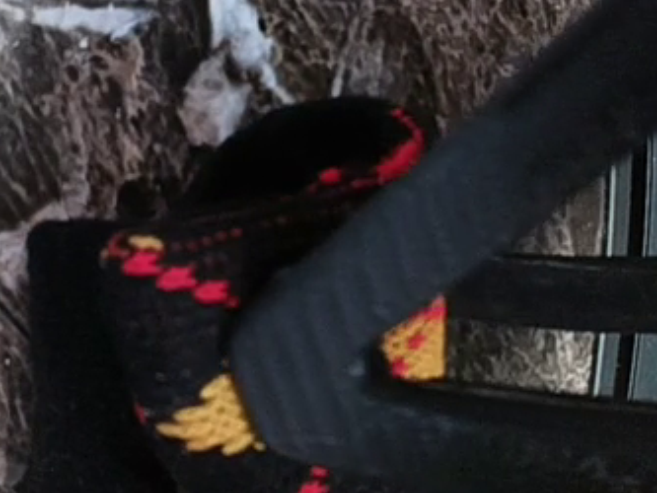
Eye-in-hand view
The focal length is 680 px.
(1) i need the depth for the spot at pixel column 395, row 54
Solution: around 0.116 m
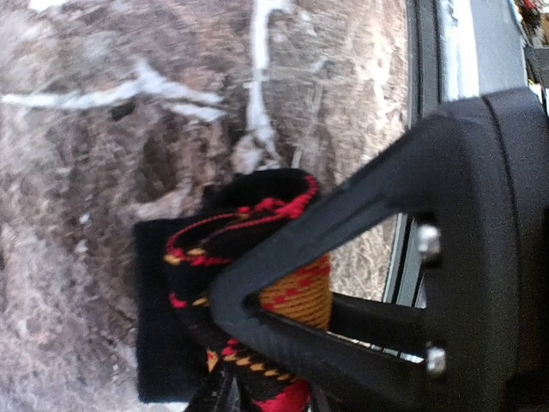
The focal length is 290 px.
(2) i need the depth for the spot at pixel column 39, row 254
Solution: around 0.068 m
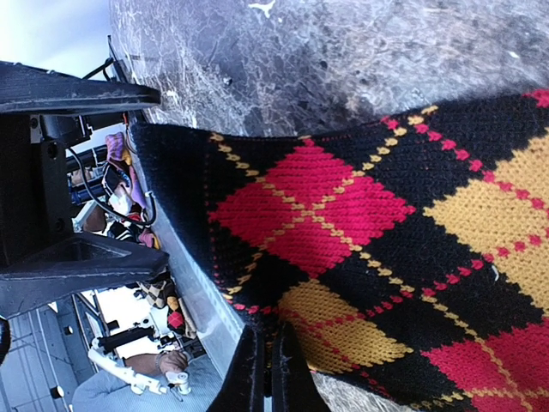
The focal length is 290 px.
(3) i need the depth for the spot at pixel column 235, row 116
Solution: around 0.140 m
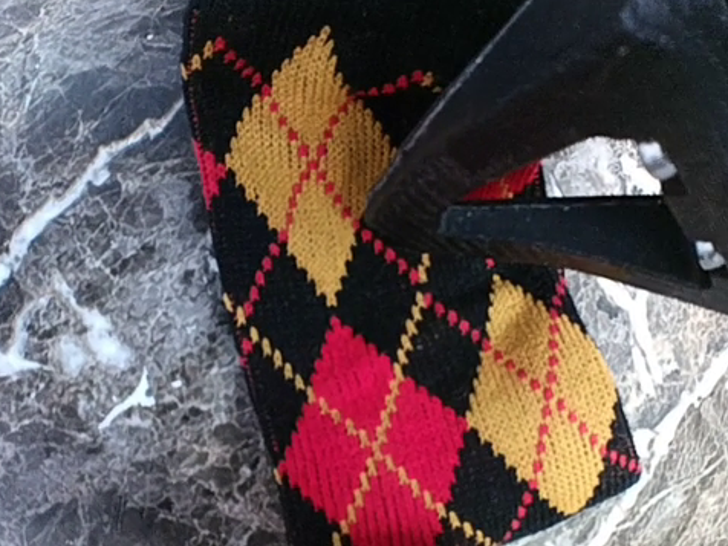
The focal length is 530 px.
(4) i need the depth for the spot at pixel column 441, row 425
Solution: around 0.113 m
